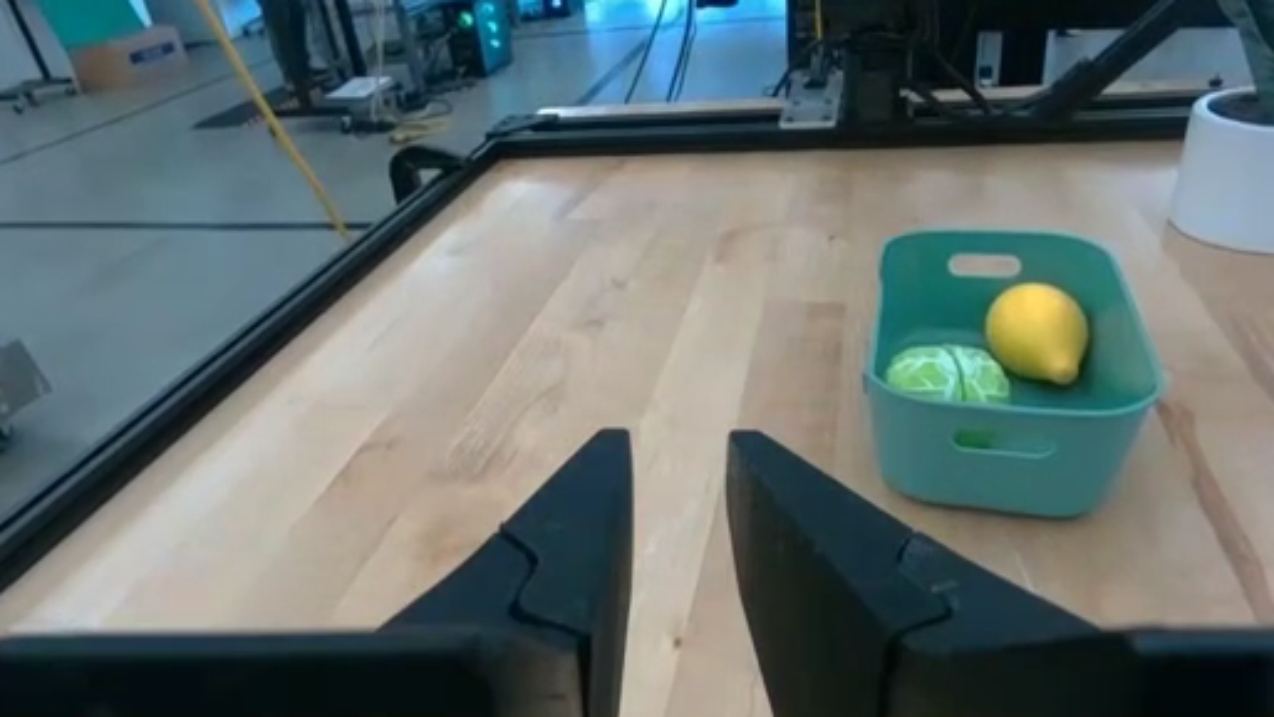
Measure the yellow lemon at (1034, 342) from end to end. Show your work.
Physical span: about 4.5 cm
Edges: (1027, 378), (1046, 285)
Apparent span = sqrt((1046 - 1027)^2 + (378 - 285)^2) = 95 px
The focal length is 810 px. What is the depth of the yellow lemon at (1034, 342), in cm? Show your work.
Distance = focal length * physical span / apparent span = 810 * 4.5 / 95 = 38.4 cm
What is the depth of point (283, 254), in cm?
290.5
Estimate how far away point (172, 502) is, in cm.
39.5
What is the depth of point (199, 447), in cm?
43.3
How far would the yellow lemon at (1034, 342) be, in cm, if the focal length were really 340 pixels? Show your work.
Distance = focal length * physical span / apparent span = 340 * 4.5 / 95 = 16.1 cm
